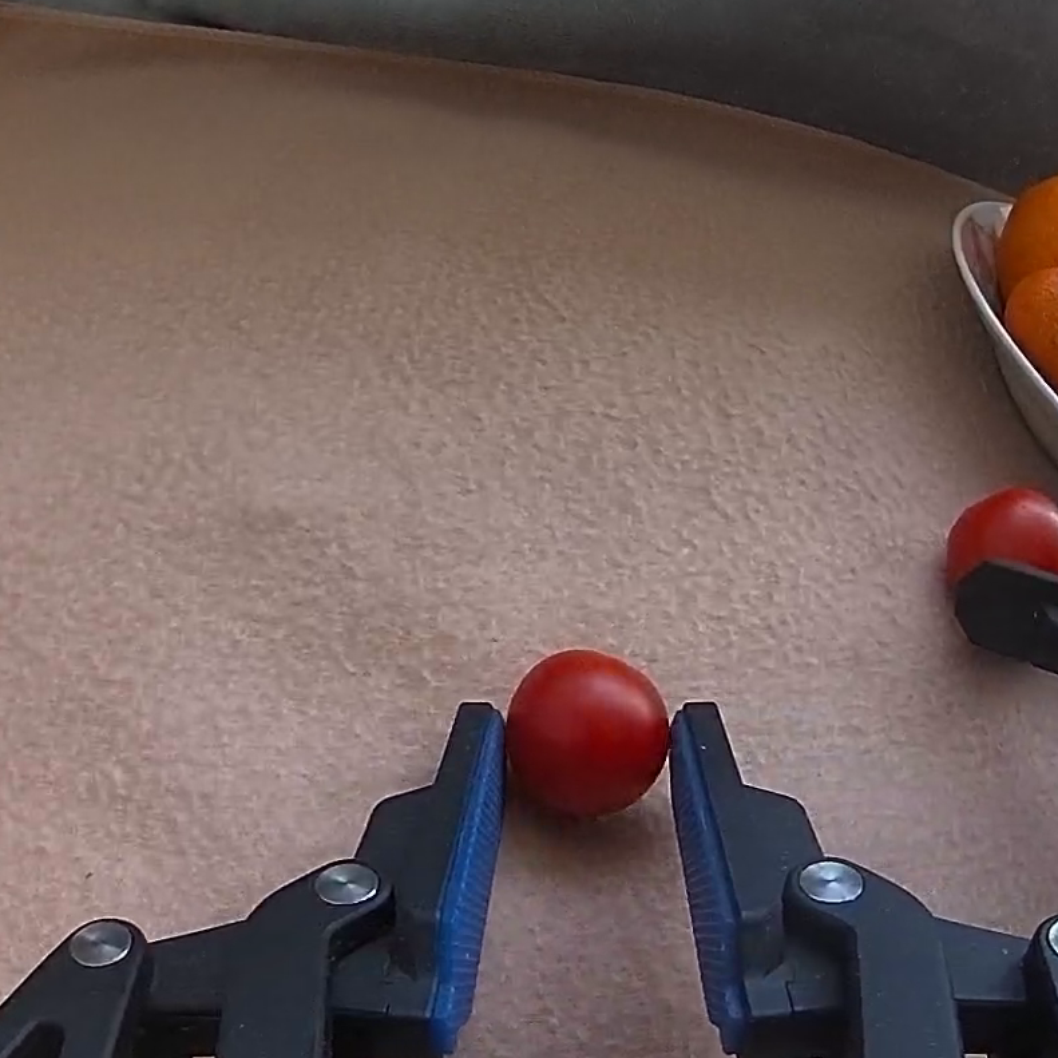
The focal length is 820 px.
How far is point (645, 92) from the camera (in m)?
0.264
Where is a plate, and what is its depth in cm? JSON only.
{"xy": [1046, 415], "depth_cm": 19.8}
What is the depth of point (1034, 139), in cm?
28.5
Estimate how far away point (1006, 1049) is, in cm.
6.3
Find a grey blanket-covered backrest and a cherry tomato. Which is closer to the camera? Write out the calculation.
Grey blanket-covered backrest: at (1009, 16), depth: about 23.3 cm
Cherry tomato: at (586, 716), depth: about 11.4 cm
Comparison: 11.4 < 23.3
Answer: cherry tomato
